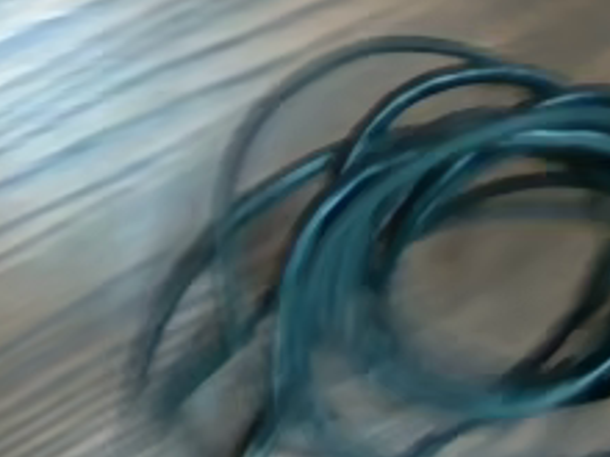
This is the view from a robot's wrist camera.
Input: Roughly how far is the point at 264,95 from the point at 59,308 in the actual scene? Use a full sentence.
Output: The point at 59,308 lies at a distance from the point at 264,95 of about 7.8 centimetres.
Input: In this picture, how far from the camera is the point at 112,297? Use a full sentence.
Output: As far as I can tell, the point at 112,297 is 23.0 centimetres from the camera.
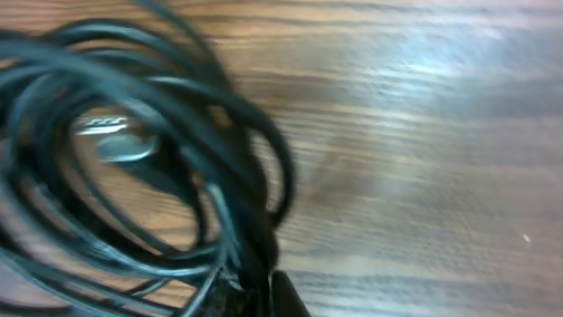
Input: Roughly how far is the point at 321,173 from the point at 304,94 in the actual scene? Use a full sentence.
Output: The point at 304,94 lies at a distance from the point at 321,173 of about 4.3 centimetres.
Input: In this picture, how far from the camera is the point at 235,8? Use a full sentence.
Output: As far as I can tell, the point at 235,8 is 20.3 centimetres from the camera.
